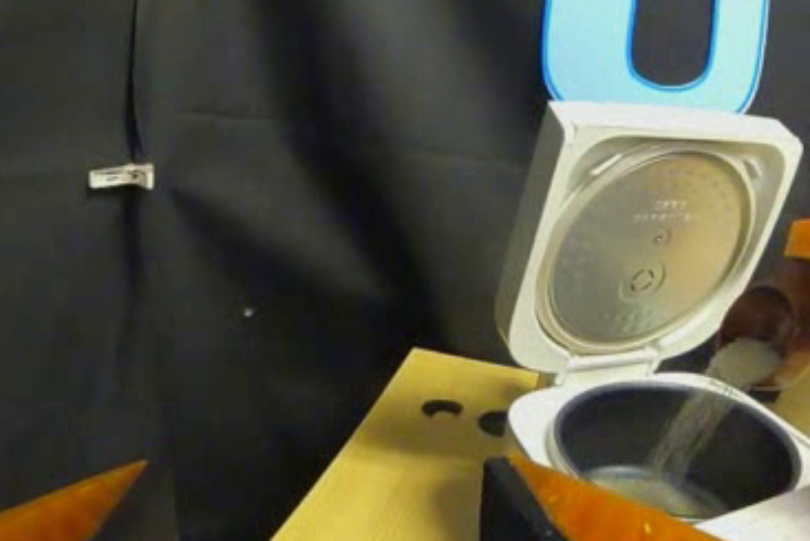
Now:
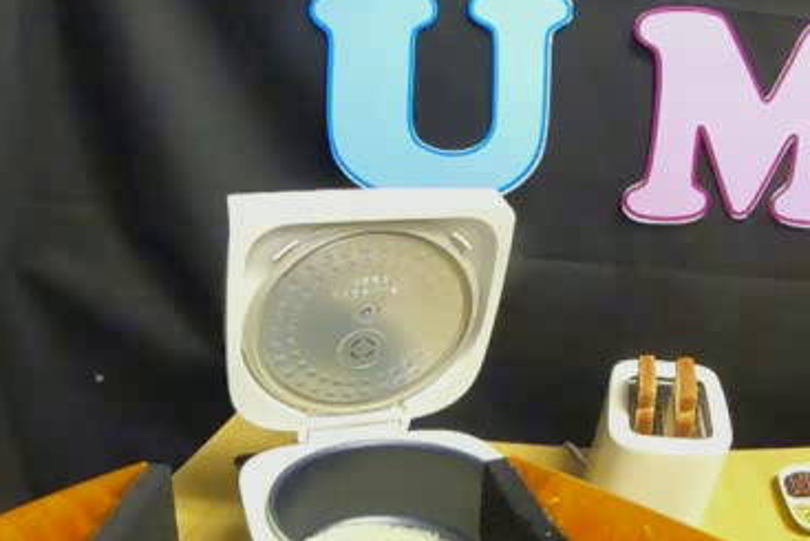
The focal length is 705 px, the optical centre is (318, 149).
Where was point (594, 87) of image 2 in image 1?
[806, 35]
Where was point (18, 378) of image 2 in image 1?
[162, 312]
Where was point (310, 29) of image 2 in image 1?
out of view
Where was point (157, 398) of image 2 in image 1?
[311, 340]
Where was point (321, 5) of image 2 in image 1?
out of view
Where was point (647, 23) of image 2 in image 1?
out of view
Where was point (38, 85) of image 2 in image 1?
out of view
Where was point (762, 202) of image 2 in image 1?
out of view
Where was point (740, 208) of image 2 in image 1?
out of view
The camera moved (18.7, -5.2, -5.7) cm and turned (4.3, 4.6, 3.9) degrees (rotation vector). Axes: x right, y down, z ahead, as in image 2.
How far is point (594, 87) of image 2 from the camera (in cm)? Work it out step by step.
Match in image 1: (806, 35)
Lens distortion: too large to triangulate
Depth by eye ≈ 82.0 cm
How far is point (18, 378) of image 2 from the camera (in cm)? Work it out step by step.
Match in image 1: (162, 312)
Lens distortion: too large to triangulate
Depth by eye ≈ 96.7 cm
